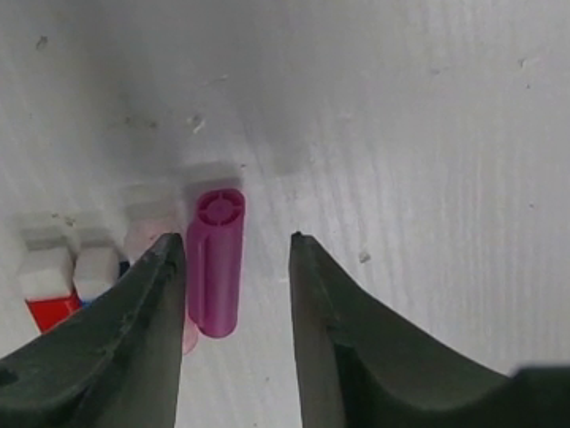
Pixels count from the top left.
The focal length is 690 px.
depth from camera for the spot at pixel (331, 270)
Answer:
11.7 centimeters.
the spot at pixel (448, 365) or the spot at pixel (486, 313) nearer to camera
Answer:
The spot at pixel (448, 365).
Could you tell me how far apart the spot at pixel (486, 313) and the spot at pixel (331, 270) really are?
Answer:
9.6 centimeters.
